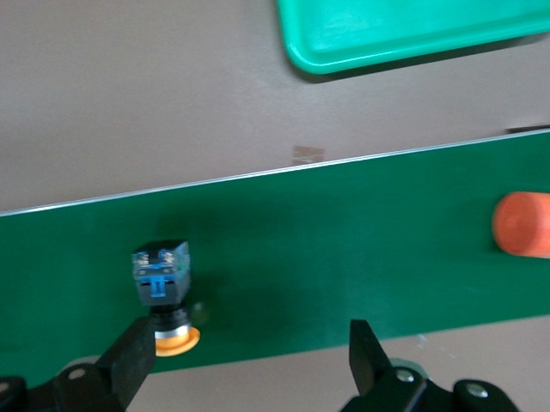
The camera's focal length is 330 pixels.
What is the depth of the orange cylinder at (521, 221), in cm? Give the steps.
Real size ~ 4.7 cm
Edge pixels: (521, 191), (521, 255)
Size in pixels = 255 - 191 = 64 px
Depth = focal length * real size / size in pixels = 330 * 4.7 / 64 = 24.2 cm
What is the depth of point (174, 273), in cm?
20.8
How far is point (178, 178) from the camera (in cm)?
31.3
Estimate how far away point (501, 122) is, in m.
0.31
